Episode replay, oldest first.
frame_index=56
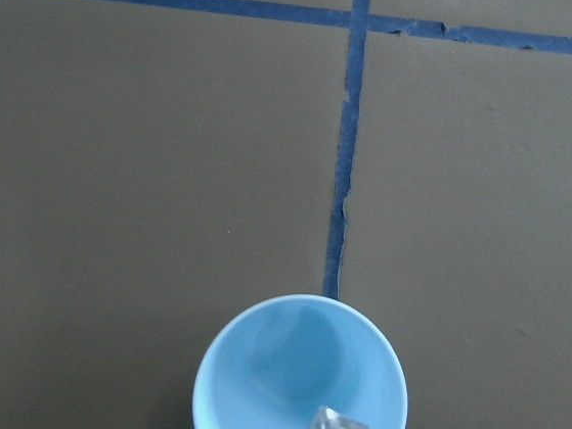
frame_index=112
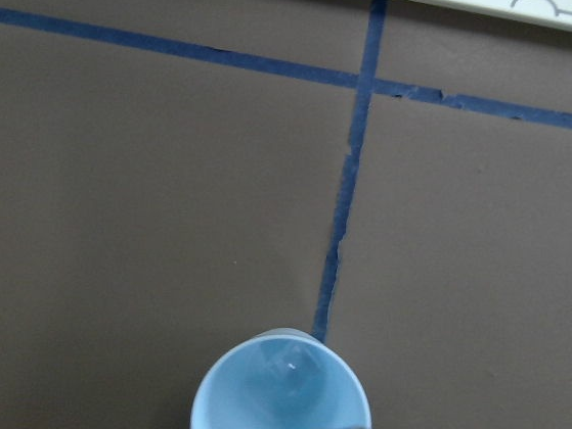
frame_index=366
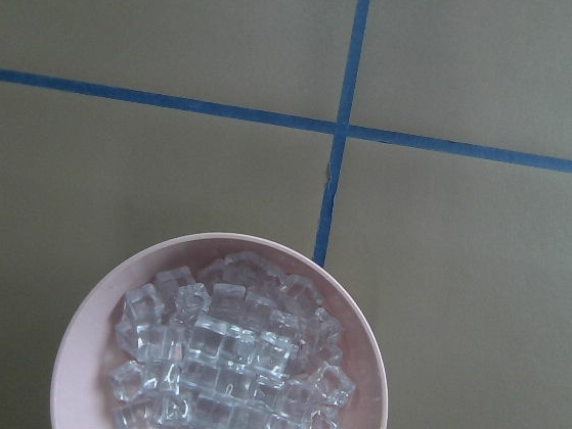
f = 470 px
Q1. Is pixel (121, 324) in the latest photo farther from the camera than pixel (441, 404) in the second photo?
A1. Yes

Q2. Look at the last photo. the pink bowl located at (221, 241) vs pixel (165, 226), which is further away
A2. pixel (165, 226)

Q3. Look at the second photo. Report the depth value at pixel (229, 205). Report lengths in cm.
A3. 29.4

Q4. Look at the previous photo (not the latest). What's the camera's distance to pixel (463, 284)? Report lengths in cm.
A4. 28.9

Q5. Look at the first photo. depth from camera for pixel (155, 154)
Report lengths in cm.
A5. 25.9

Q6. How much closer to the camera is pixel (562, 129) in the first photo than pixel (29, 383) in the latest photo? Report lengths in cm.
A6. 12.0

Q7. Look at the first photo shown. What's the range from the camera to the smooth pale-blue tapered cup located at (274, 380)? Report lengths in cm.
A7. 24.7

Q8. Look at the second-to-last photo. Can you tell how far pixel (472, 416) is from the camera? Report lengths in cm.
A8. 28.3

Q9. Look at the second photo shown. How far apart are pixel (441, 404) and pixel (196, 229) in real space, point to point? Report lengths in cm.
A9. 18.3

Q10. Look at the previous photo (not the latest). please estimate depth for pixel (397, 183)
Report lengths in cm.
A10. 29.3

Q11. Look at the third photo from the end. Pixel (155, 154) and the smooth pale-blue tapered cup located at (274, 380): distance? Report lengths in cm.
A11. 13.7

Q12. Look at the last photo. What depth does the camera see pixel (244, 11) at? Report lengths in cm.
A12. 39.1

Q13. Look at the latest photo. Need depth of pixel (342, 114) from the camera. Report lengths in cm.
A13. 38.5

